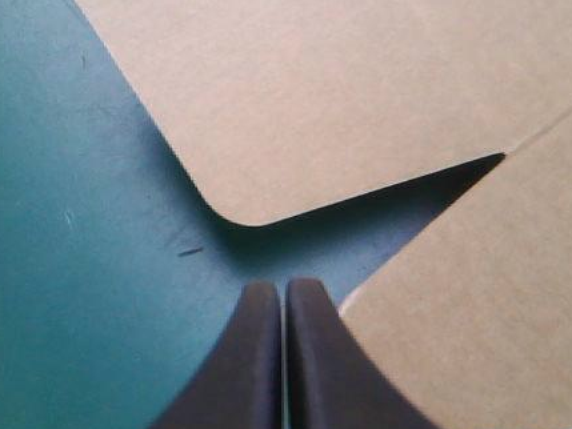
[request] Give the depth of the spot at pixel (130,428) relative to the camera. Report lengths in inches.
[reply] Its depth is about 9.8 in.
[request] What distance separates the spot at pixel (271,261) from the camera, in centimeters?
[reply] I'd say 26.6 cm.
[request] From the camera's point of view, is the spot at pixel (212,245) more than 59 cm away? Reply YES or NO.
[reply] NO
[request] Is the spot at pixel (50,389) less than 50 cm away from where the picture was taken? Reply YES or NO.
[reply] YES
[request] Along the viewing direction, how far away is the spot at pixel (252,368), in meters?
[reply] 0.088 m from the camera.
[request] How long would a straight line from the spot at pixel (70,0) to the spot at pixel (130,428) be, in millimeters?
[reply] 184 mm or so.
